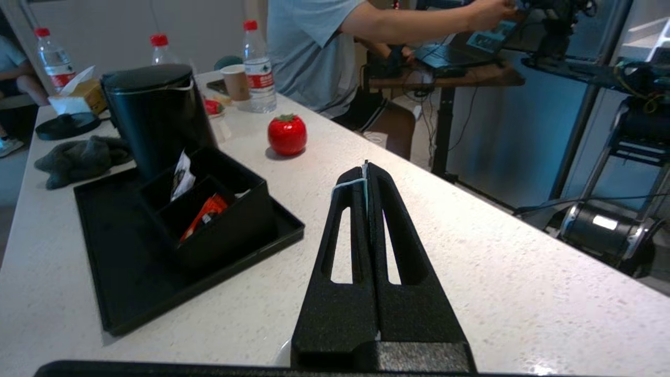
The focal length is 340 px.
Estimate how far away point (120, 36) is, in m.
1.811
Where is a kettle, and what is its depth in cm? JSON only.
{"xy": [152, 95], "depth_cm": 45.7}
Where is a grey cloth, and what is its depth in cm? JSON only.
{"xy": [77, 161], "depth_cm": 62.3}
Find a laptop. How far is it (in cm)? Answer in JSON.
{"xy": [473, 48], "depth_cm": 133.1}
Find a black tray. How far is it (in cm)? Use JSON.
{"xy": [145, 284], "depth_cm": 40.6}
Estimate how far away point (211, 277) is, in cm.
38.7
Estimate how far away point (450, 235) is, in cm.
43.7
